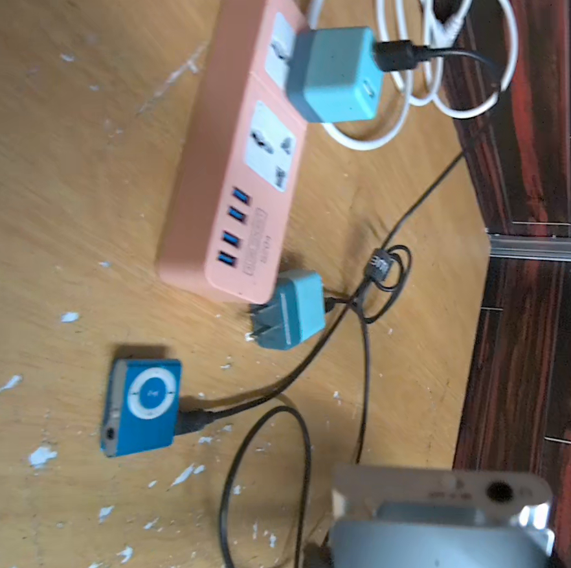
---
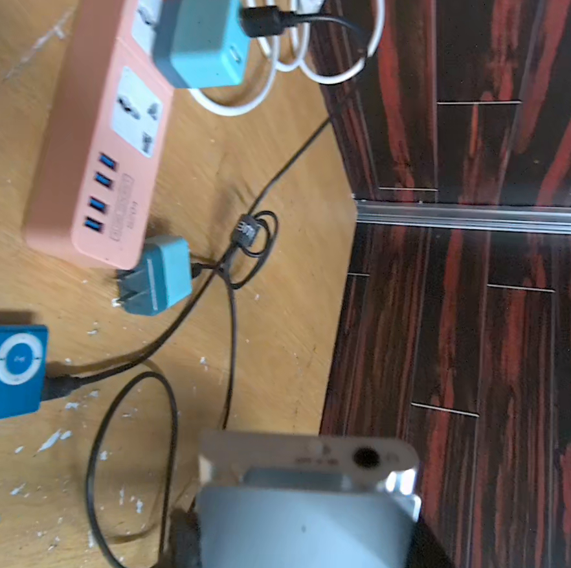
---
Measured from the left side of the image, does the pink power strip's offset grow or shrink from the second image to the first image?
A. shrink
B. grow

B. grow

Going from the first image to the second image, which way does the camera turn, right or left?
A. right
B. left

A. right

